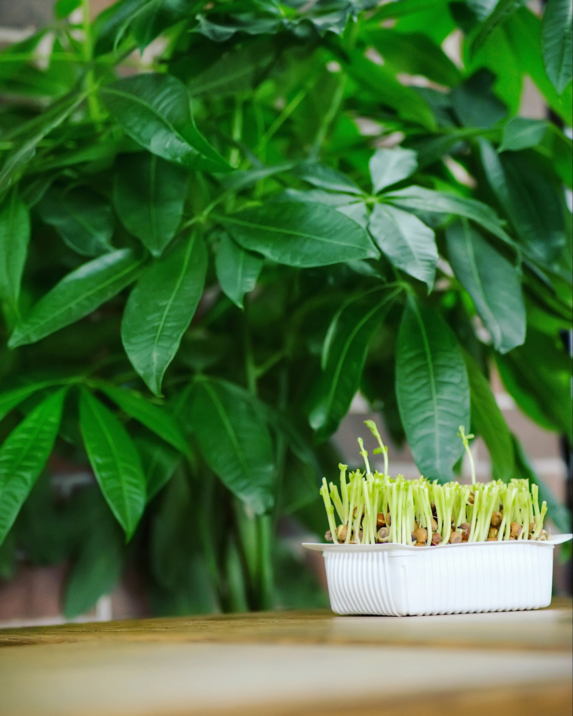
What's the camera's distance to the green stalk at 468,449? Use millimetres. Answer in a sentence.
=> From the lens, the green stalk at 468,449 is about 806 mm away.
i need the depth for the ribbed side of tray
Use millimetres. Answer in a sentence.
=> The camera is separated from the ribbed side of tray by 753 mm.
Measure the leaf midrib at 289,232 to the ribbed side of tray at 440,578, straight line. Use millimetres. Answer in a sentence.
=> distance from the leaf midrib at 289,232 to the ribbed side of tray at 440,578 is roughly 273 mm
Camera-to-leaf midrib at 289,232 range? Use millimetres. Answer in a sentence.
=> Measured from the camera, the leaf midrib at 289,232 is 832 mm away.
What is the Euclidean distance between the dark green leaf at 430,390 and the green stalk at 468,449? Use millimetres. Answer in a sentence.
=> distance from the dark green leaf at 430,390 to the green stalk at 468,449 is roughly 56 mm
